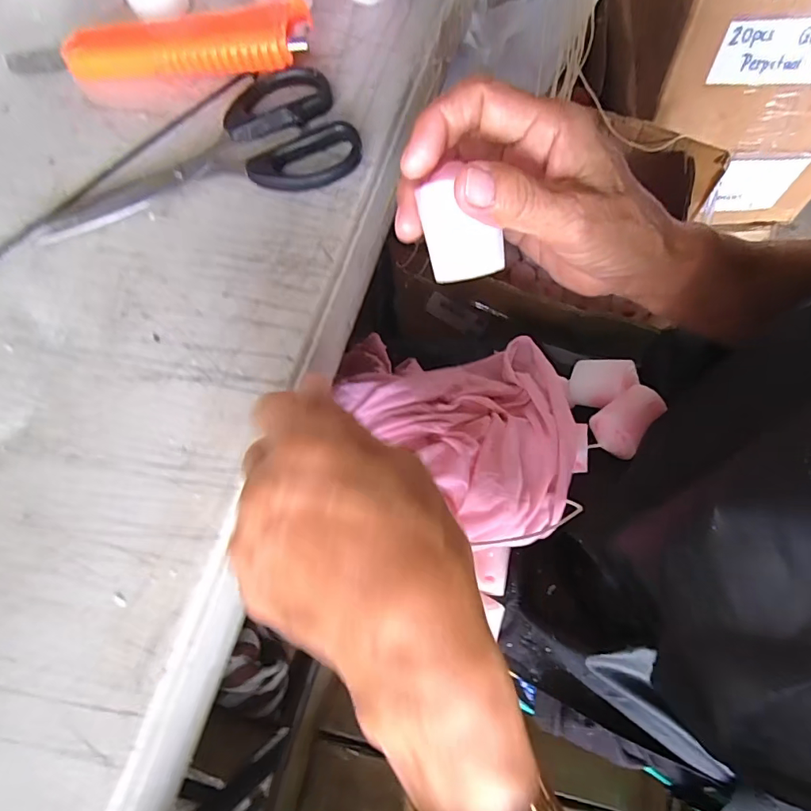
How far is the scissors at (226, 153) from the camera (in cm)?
25.8
